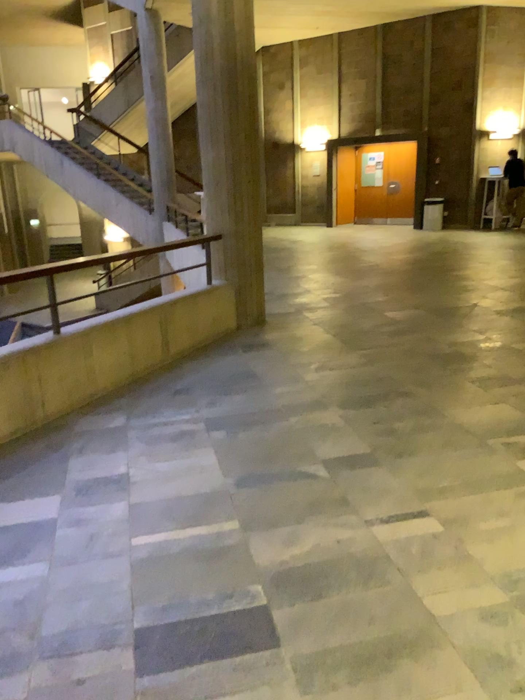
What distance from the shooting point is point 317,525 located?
95.4 inches

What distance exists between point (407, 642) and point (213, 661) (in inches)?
23.7

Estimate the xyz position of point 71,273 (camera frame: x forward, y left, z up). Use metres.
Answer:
(3.75, 1.23, 0.44)

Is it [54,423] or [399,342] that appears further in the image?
[399,342]

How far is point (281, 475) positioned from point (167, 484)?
1.82 ft

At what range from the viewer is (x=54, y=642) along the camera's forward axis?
1.85 m

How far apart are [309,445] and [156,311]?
6.26 ft

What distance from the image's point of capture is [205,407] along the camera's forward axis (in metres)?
3.71

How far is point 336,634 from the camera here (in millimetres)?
1853

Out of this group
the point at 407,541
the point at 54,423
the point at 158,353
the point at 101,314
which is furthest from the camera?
the point at 158,353

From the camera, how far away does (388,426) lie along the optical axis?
334 centimetres

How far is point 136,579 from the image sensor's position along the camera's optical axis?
6.99 feet

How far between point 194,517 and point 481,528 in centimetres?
119

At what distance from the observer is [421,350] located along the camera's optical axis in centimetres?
466

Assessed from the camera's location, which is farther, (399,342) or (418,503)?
(399,342)

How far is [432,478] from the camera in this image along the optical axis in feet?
9.02

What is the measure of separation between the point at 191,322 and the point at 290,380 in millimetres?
1220

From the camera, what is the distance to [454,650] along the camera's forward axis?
1.77 metres

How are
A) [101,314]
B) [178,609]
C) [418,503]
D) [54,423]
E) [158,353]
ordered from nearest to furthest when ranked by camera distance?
[178,609], [418,503], [54,423], [101,314], [158,353]

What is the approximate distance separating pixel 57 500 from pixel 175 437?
790mm

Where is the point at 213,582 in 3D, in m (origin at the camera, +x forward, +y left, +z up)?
(2.11, 0.17, -0.87)

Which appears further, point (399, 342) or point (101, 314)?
point (399, 342)

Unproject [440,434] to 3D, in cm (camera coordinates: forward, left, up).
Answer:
(321, -99, -51)
